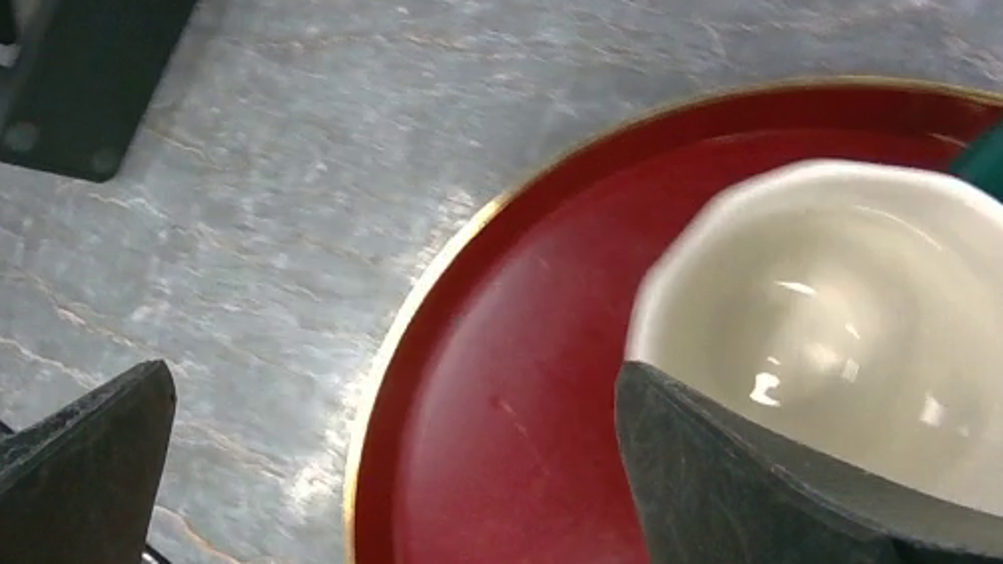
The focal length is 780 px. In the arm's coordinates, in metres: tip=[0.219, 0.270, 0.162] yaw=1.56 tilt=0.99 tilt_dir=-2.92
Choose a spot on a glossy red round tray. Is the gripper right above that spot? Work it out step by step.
Glossy red round tray: pixel (497, 557)
Spot straight below the gripper: (530, 357)
Offset right in the picture ≈ -0.014 m
Offset up in the picture ≈ -0.073 m
Picture right, in the arm's axes = (cos(yaw), sin(yaw)) = (cos(1.56), sin(1.56)) = (0.011, 1.000)
Picture up, in the arm's axes = (-sin(yaw), cos(yaw)) = (-1.000, 0.011)
Move = offset right × picture right + offset up × picture up = -0.014 × (0.011, 1.000) + (-0.073) × (-1.000, 0.011) = (0.073, -0.015) m
Goal = tip + move = (0.219, 0.270) + (0.073, -0.015) = (0.292, 0.255) m
Length of the move = √(0.073² + (-0.015)²) = 0.075 m
Lined up (within 0.02 m)? 0.075 ≥ 0.02, so no
